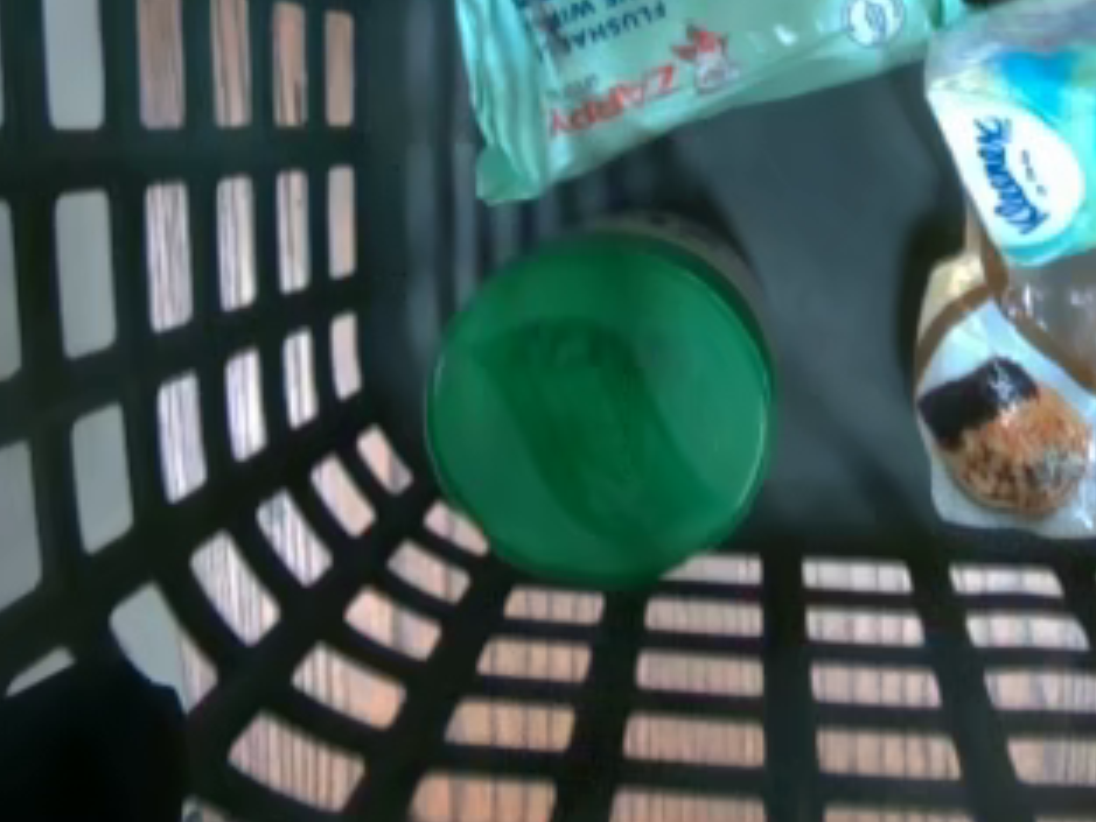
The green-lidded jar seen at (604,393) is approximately 2.5 inches in width.
